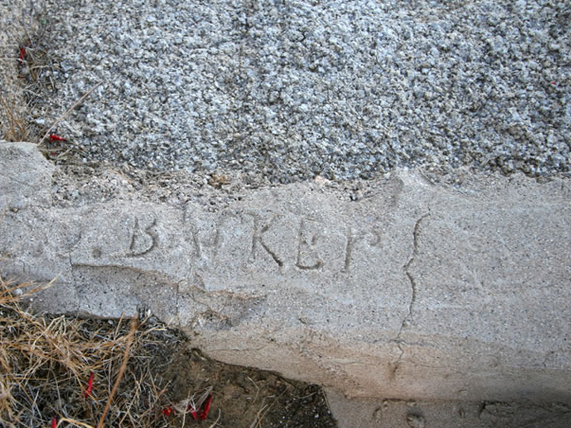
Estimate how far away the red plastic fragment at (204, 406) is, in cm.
66.6
